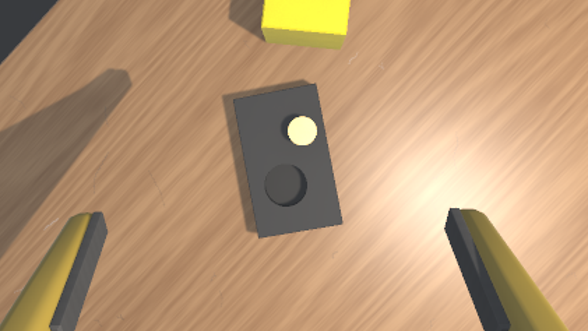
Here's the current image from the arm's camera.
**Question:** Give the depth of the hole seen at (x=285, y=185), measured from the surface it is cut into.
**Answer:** 0.3in

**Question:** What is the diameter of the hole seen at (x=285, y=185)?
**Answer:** 1.0in

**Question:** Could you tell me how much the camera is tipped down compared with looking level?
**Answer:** 87°

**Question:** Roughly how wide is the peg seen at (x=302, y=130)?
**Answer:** 0.6in

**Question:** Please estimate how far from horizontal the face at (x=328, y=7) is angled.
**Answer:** 0°

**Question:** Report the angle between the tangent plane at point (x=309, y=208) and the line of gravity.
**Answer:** 90°

